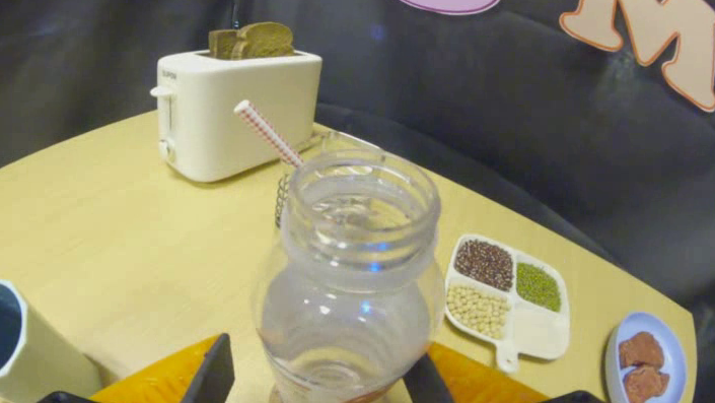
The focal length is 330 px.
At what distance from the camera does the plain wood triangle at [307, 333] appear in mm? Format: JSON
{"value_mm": null}
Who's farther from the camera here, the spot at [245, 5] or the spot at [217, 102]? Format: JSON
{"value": "spot at [245, 5]"}
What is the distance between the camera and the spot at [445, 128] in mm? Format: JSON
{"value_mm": 652}
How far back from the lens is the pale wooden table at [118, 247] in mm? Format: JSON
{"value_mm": 289}
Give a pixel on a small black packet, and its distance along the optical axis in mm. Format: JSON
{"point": null, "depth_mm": null}
